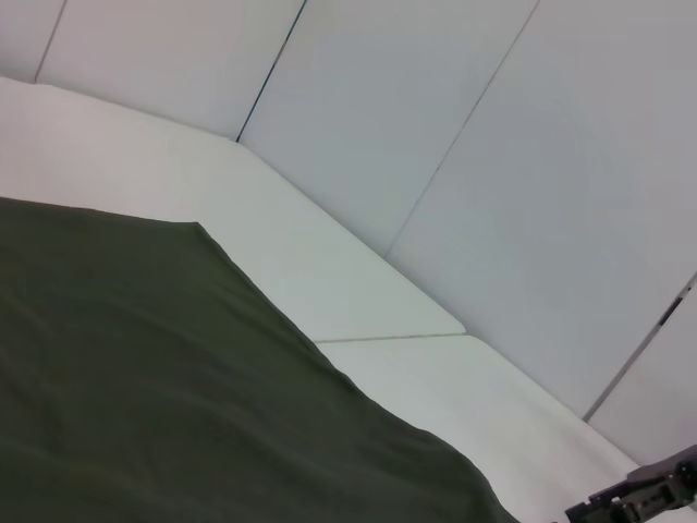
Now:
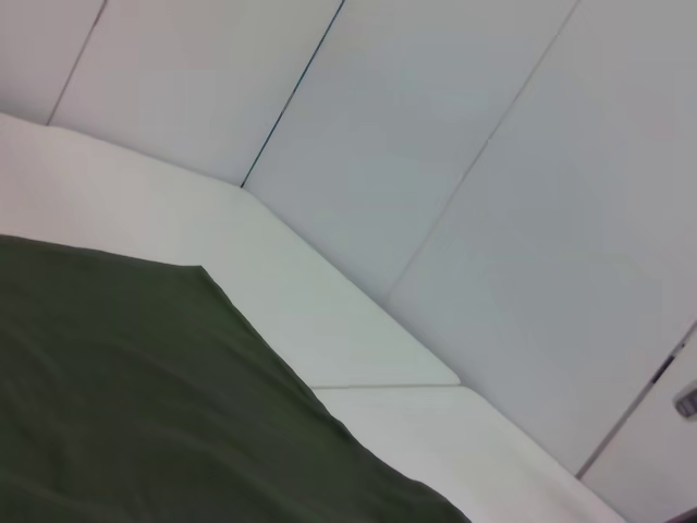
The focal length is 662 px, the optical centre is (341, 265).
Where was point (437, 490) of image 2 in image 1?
[444, 438]
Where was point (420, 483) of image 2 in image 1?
[427, 432]
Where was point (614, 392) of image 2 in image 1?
[621, 335]
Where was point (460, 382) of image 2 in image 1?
[465, 331]
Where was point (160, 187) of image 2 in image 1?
[153, 144]
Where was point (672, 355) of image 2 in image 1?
[680, 297]
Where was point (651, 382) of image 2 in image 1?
[659, 325]
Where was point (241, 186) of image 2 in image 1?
[236, 141]
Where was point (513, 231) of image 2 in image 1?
[516, 176]
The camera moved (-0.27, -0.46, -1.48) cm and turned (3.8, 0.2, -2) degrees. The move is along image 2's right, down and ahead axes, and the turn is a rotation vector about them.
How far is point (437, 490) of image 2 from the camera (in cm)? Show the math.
Same point in image 1: (444, 438)
Lens distortion: small
Without the rotation = (444, 438) rotated by (-3.8, -0.2, 2) degrees = (437, 489)
Parallax in y = 489 - 490 = -1 px, too small to triangulate
Estimated depth ≈ 61.9 cm
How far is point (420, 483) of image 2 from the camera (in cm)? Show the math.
Same point in image 1: (427, 432)
Lens distortion: small
Without the rotation = (427, 432) rotated by (-3.8, -0.2, 2) degrees = (420, 482)
Parallax in y = 482 - 483 = -1 px, too small to triangulate
Estimated depth ≈ 59.5 cm
